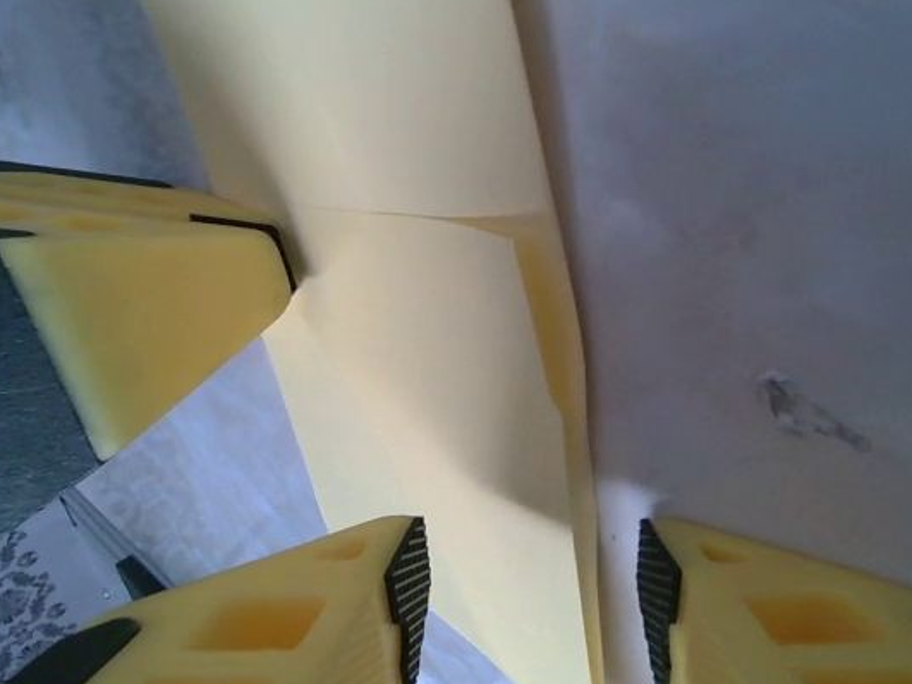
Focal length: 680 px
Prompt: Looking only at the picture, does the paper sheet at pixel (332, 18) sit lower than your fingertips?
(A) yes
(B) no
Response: (B)

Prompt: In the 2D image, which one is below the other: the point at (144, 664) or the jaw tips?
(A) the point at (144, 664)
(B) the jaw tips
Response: (A)

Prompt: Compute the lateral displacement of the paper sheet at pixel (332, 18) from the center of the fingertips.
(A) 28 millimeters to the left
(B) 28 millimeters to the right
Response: (A)

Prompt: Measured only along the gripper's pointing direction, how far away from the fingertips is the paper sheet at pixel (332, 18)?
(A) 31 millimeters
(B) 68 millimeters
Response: (A)

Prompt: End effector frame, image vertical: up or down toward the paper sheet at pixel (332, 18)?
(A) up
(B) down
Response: (A)

